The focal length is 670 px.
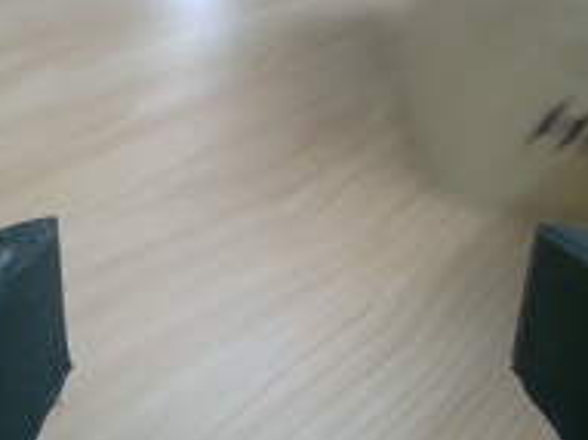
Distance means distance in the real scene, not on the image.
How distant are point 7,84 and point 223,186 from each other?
0.13m

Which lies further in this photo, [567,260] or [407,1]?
[407,1]

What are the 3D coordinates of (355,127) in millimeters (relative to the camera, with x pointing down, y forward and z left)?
(-48, 352, -31)

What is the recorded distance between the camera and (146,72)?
0.36 m

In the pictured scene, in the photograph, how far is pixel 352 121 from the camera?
1.170 ft

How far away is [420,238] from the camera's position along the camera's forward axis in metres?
0.30

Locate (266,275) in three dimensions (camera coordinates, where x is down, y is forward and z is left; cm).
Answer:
(2.2, 26.5, 1.2)

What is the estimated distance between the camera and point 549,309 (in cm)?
9.4

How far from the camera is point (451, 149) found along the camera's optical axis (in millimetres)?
320

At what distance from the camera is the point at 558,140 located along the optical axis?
29.6 cm

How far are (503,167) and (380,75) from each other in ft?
0.38

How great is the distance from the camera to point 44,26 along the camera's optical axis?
1.226 ft

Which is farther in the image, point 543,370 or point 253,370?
point 253,370

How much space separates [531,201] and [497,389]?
0.11 meters

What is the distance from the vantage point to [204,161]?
31.1 centimetres

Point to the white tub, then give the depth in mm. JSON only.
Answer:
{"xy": [577, 44], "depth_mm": 265}

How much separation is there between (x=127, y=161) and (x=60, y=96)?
6.0cm

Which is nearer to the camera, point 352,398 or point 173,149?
point 352,398
